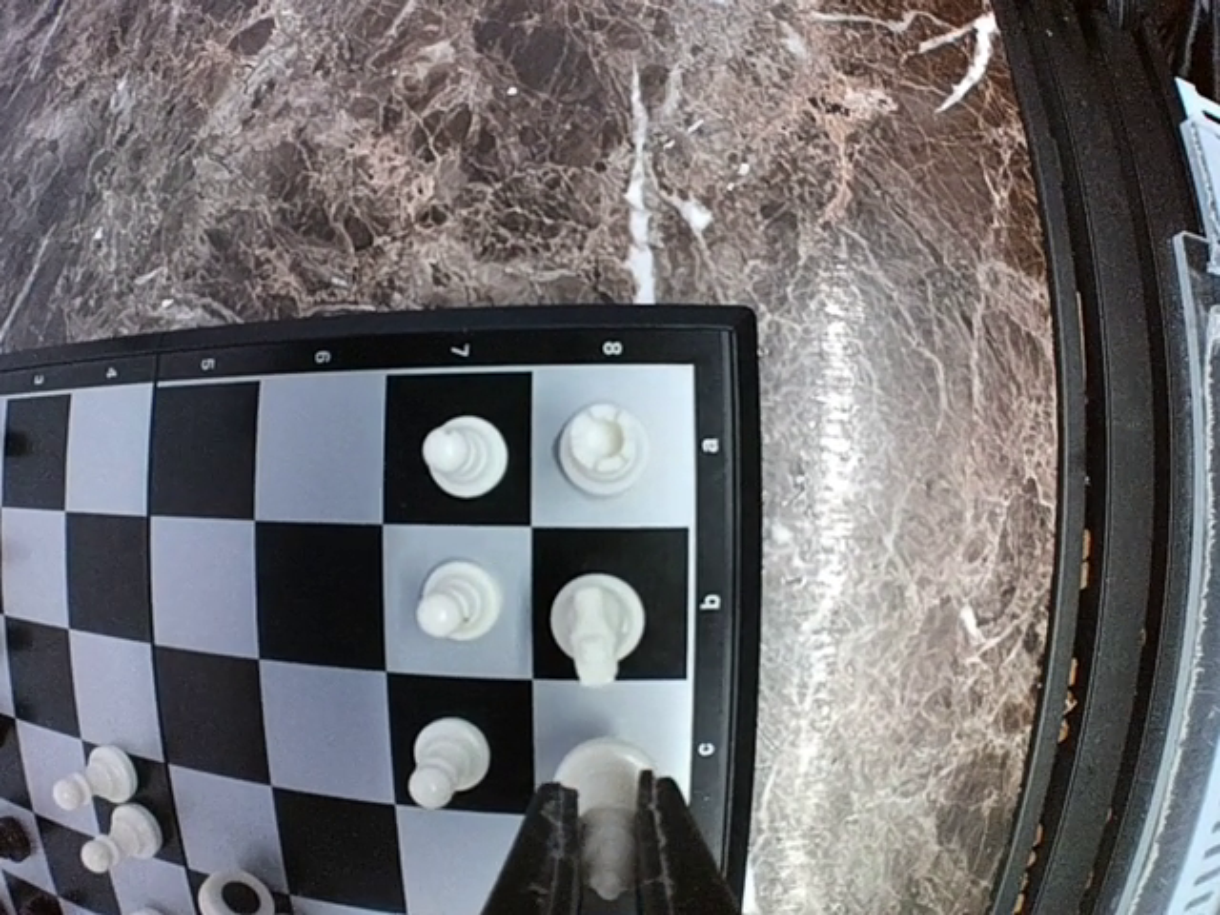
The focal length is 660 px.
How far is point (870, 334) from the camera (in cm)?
14.7
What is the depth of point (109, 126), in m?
0.160
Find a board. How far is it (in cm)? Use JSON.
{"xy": [225, 519], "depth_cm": 13.2}
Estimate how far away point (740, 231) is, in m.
0.150
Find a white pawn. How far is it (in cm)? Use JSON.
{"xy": [450, 748], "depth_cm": 12.1}
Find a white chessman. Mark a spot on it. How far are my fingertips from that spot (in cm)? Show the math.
Where the fingertips would meet: pixel (609, 806), depth: about 9.2 cm
White chessman: pixel (599, 609), depth: about 11.8 cm
Forward = object depth - fingertip depth = 11.8 - 9.2 = 2.6 cm
Right of the fingertips: about -0.1 cm
Down from the fingertips: about -2.7 cm
Straight-line distance = sqrt(forward^2 + right^2 + down^2) = sqrt(2.6^2 + (-0.1)^2 + (-2.7)^2) = 3.7 cm
